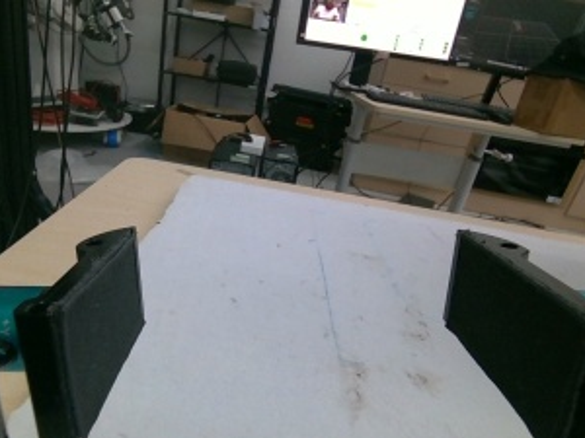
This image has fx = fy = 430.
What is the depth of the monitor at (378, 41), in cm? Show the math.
Physical size ≈ 61.8 cm
Endpoints: (301, 41), (453, 41)
Size in the image = 453 - 301 = 152 px
Distance from the camera = focal length · physical size / size in the image = 430 · 61.8 / 152 = 174.8 cm
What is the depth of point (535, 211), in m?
2.569
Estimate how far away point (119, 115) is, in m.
2.945
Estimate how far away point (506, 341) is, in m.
0.083
